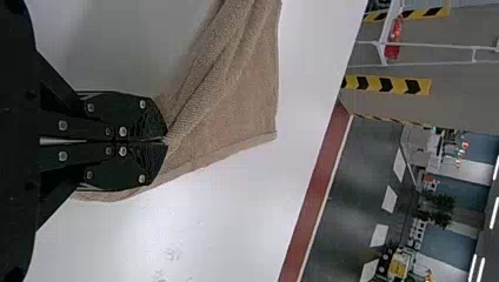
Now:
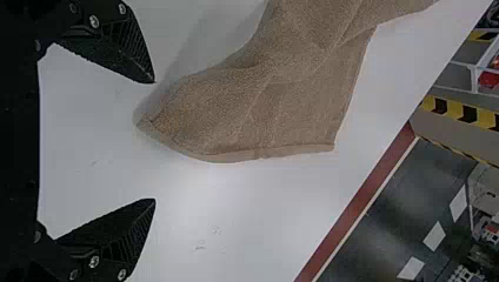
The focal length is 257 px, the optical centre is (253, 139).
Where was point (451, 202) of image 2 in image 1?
[393, 166]
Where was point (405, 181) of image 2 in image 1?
[352, 158]
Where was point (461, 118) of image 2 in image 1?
[381, 89]
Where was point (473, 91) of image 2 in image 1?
[383, 64]
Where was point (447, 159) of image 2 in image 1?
[380, 128]
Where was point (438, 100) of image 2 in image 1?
[359, 78]
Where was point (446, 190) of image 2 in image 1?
[387, 156]
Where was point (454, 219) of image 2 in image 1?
[400, 179]
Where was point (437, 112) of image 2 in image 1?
[361, 88]
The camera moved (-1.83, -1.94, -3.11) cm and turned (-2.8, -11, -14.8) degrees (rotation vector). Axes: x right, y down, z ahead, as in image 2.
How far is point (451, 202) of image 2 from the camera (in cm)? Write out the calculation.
Match in image 1: (393, 166)
Lens distortion: small
Corrected for the turn = (393, 166) rotated by (2.8, 11, 14.8) degrees = (451, 202)
Shift in x = 451 − 451 = 0 px, too small to triangulate
Depth by eye ≈ 555.6 cm
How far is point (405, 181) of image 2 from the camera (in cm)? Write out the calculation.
Match in image 1: (352, 158)
Lens distortion: small
Corrected for the turn = (352, 158) rotated by (2.8, 11, 14.8) degrees = (405, 180)
Shift in y = 180 − 181 = -1 px, too small to triangulate
Depth by eye ≈ 330.4 cm
